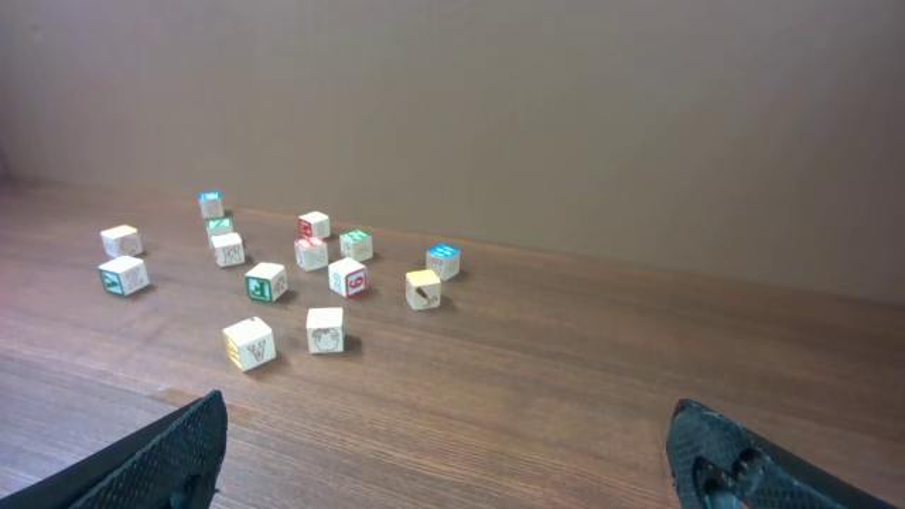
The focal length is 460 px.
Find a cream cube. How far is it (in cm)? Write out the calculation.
Location: (249, 334)
Edge pixels: (240, 321), (259, 365)
Span in the image = sqrt((259 - 240)**2 + (365 - 321)**2) = 48 px
Physical span ~ 4.1 cm
Depth = focal length * physical span / span in the image = 460 * 4.1 / 48 = 39.3 cm
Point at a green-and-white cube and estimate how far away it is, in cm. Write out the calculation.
Location: (265, 277)
Edge pixels: (246, 282), (287, 282)
Span in the image = 287 - 246 = 41 px
Physical span ~ 4.1 cm
Depth = focal length * physical span / span in the image = 460 * 4.1 / 41 = 46.0 cm
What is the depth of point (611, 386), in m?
0.387
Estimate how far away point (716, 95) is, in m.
0.505
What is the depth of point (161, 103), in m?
0.707
